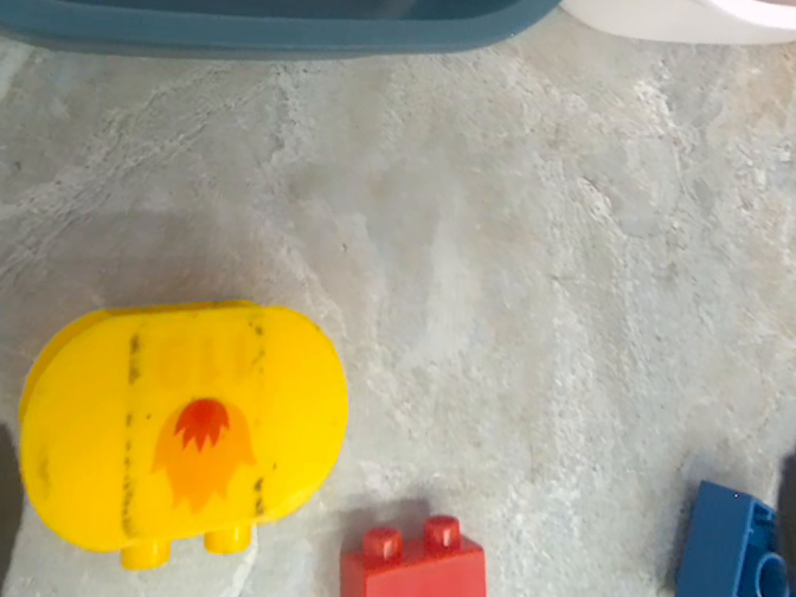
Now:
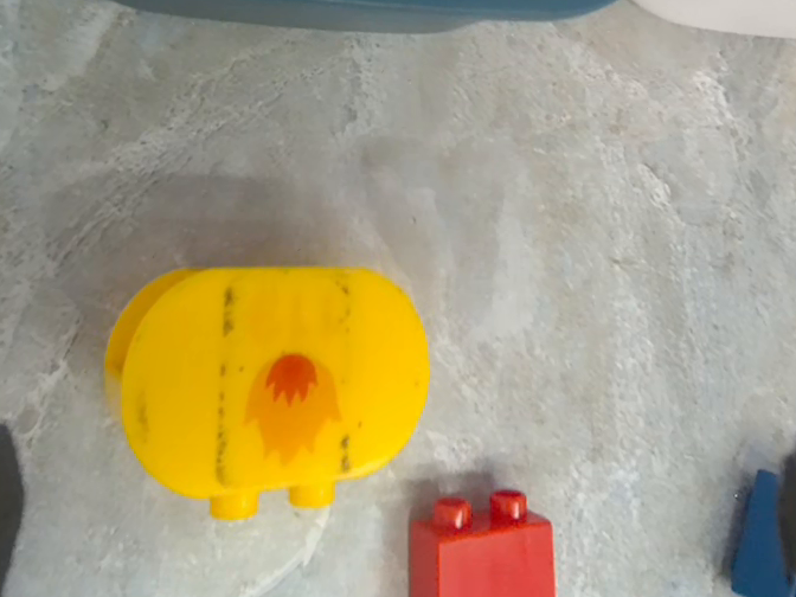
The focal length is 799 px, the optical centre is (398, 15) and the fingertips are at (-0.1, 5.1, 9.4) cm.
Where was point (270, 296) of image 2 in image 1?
[179, 341]
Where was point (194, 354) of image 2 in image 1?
[99, 405]
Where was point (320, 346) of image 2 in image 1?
[232, 389]
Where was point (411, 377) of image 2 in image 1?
[328, 415]
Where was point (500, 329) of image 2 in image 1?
[435, 353]
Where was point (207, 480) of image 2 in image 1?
[114, 532]
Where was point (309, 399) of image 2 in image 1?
[221, 444]
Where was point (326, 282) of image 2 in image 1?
[238, 323]
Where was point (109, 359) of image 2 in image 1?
[18, 409]
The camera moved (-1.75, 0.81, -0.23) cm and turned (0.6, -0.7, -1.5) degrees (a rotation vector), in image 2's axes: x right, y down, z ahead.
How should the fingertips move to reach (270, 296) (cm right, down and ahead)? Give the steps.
Match in image 1: (179, 341)
Lens distortion: small
Corrected for the turn = (179, 341) rotated by (-0.6, 0.7, 1.5) degrees = (180, 344)
Disparity in x = 180 − 270 = -90 px
Pixels from centre = 180 − 398 = -218 px
Depth = (focal length × move right − pixels from centre × move ahead) / disparity = (799 × (-1.75) − (-218) × (-0.23)) / (-90) = (-1398.25 − 50.14) / (-90) = -1448.39 / (-90) = 16.1 cm
Right of the camera ≈ -2.6 cm
Down from the camera ≈ 5.3 cm
From the fingertips = (right, down, depth) − fingertips = (-2.6, 5.3, 16.1) − (-0.1, 5.1, 9.4) = (-2.5, 0.2, 6.7) cm
Is that point where the fingertips would close? no
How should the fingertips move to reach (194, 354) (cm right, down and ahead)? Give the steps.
Match in image 1: (99, 405)
Lens distortion: small
Corrected for the turn = (99, 405) rotated by (-0.6, 0.7, 1.5) degrees = (98, 406)
Disparity in x = 98 − 194 = -96 px
Pixels from centre = 98 − 398 = -300 px
Depth = (focal length × move right − pixels from centre × move ahead) / disparity = (799 × (-1.75) − (-300) × (-0.23)) / (-96) = (-1398.25 − 69) / (-96) = -1467.25 / (-96) = 15.3 cm
Right of the camera ≈ -3.9 cm
Down from the camera ≈ 6.1 cm
From the fingertips = (right, down, depth) − fingertips = (-3.9, 6.1, 15.3) − (-0.1, 5.1, 9.4) = (-3.8, 1.0, 5.9) cm
Is that point where the fingertips would close? no
